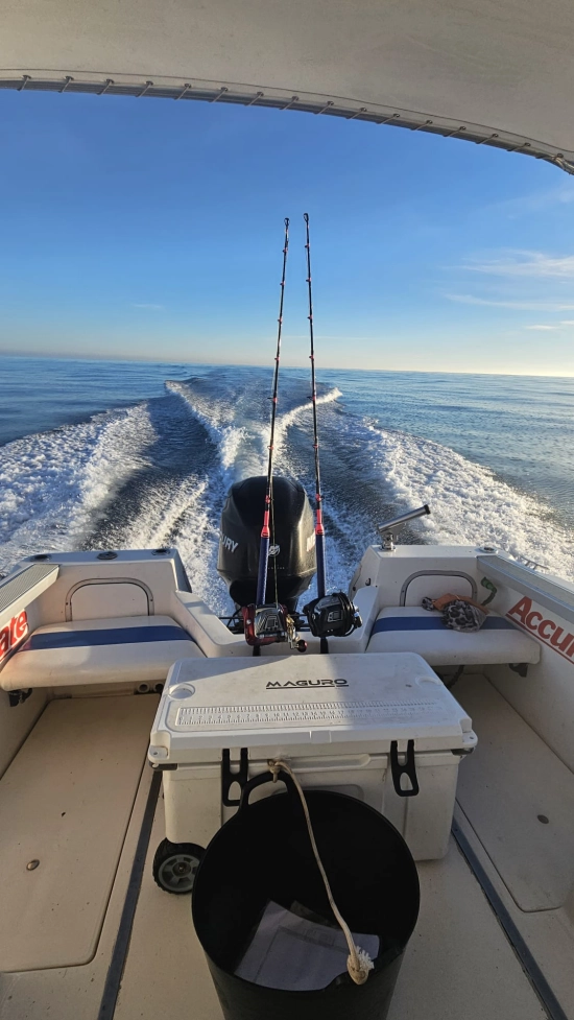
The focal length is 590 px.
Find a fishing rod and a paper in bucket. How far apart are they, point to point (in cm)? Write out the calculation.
Fishing rod: pixel (260, 612), depth ≈ 177.3 cm
Paper in bucket: pixel (297, 952), depth ≈ 125.0 cm
Gap across the image ≈ 64.3 cm
Depth gap = 177.3 - 125.0 = 52.3 cm
Distance = sqrt(gap across the image^2 + depth gap^2) = sqrt(64.3^2 + 52.3^2) = 82.9 cm
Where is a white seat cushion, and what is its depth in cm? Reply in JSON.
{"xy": [452, 641], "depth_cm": 214.1}
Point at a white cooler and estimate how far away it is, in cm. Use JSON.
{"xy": [314, 734], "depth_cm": 130.3}
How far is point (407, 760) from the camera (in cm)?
134.7
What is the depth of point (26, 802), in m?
1.784
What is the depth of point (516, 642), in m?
2.140
